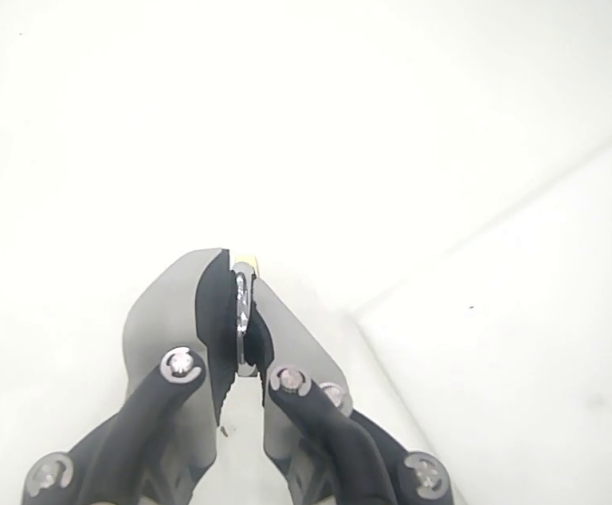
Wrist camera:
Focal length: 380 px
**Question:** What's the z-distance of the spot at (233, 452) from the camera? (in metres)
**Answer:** 0.157 metres

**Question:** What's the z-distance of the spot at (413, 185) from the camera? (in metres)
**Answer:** 0.192 metres

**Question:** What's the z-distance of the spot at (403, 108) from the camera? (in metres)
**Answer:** 0.199 metres

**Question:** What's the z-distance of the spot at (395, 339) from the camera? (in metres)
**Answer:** 0.178 metres

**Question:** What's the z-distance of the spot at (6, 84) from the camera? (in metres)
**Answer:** 0.167 metres

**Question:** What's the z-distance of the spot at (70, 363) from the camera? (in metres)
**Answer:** 0.151 metres

